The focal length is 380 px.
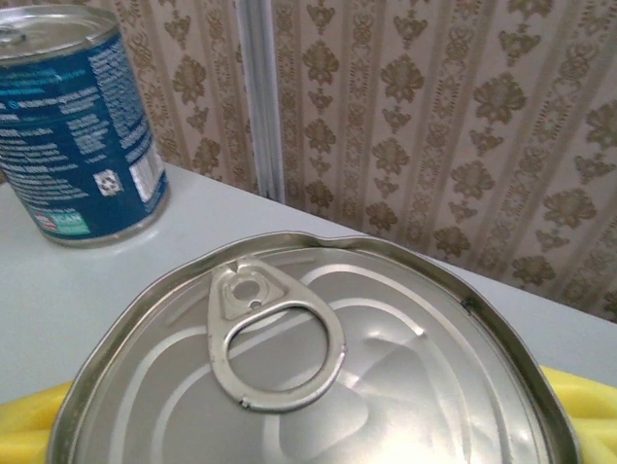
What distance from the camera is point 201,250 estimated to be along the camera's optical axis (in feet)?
0.753

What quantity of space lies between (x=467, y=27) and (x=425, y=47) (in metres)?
0.059

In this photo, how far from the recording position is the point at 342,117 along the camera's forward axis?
2.178ft

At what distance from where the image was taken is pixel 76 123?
0.600 feet

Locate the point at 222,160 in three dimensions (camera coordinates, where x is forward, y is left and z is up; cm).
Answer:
(70.6, 16.1, 13.4)

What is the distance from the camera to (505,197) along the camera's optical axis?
59.1 cm

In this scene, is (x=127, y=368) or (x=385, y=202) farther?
(x=385, y=202)

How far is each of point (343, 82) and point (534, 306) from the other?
518mm

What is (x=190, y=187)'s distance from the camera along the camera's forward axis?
0.276m

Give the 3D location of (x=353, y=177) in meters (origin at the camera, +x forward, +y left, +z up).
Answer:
(0.734, -0.086, 0.105)

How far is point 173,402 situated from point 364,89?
0.611 metres

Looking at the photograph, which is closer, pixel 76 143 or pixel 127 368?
pixel 127 368

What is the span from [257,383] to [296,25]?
647 mm

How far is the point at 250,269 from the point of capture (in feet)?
0.307

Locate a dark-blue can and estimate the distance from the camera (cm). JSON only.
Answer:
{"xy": [83, 140], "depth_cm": 18.9}

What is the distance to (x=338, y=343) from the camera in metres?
0.075

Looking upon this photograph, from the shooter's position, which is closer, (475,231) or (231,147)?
(475,231)

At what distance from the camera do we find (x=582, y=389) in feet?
0.221
